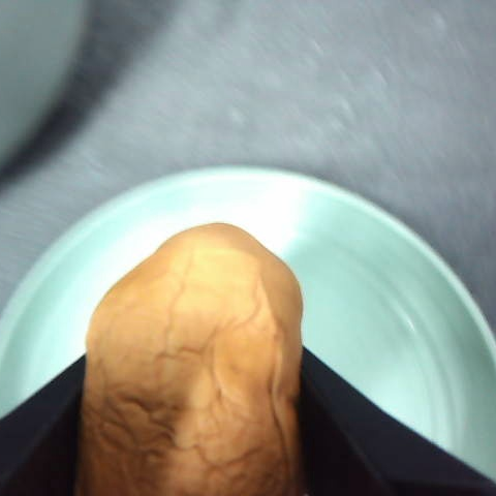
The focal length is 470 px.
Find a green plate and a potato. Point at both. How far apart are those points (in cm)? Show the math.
Green plate: pixel (393, 320), depth ≈ 18.8 cm
Potato: pixel (195, 346), depth ≈ 8.6 cm
Difference across the image ≈ 8.1 cm
Depth difference = 18.8 − 8.6 = 10.2 cm
Distance = √(difference across the image² + depth difference²) = √(8.1² + 10.2²) = 13.0 cm
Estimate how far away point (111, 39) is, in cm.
27.0
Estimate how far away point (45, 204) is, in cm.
24.7
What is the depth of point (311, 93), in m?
0.232
